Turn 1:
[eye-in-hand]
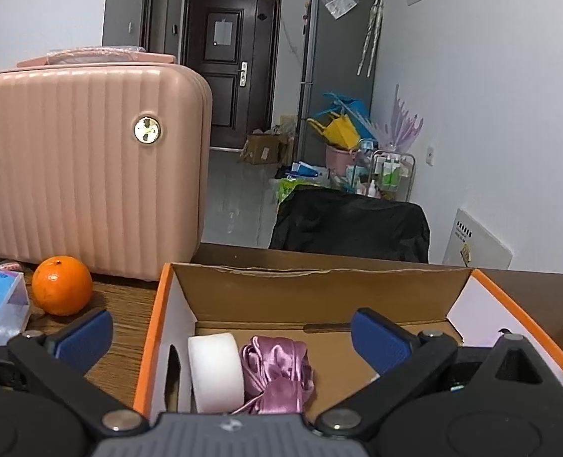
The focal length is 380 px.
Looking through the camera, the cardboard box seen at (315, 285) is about 35.0 centimetres away.
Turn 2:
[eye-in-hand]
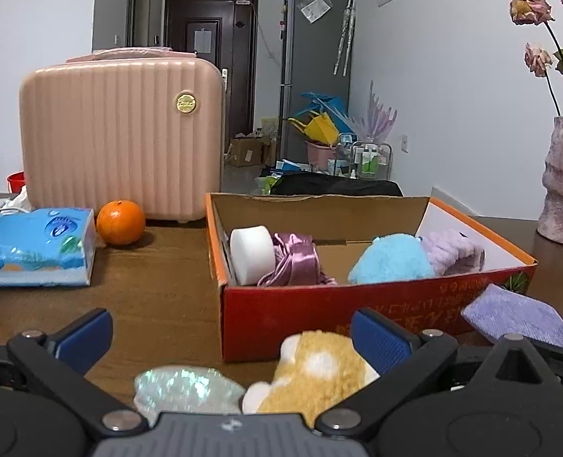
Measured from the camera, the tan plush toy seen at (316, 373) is 20.4 centimetres away.
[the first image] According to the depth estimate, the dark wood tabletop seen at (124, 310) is 35.4 centimetres from the camera.
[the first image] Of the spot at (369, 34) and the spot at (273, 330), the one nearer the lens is the spot at (273, 330).
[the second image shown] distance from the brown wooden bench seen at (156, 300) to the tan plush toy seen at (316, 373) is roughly 20.4 centimetres
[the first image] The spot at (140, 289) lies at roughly 39.1 centimetres from the camera.
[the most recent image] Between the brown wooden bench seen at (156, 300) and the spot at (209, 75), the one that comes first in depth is the brown wooden bench seen at (156, 300).
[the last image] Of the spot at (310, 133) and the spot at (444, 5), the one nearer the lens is the spot at (444, 5).
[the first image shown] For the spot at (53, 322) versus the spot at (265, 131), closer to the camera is the spot at (53, 322).
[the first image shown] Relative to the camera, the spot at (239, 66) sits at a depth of 428.5 centimetres.
